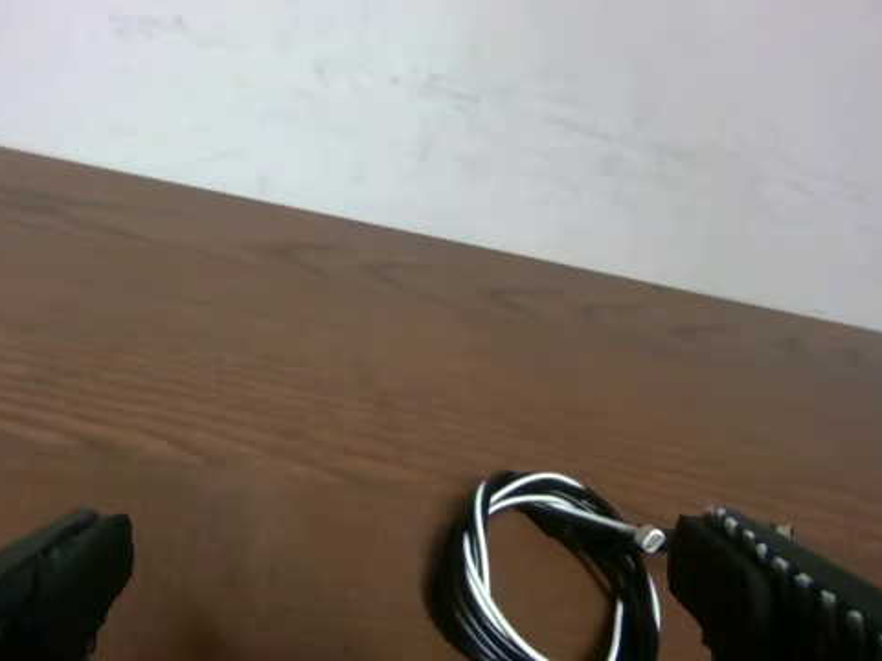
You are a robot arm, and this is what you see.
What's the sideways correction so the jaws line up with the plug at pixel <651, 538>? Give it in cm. 12.3 right
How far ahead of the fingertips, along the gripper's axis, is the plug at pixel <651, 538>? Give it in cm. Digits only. 15.1
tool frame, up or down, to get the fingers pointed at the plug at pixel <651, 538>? down
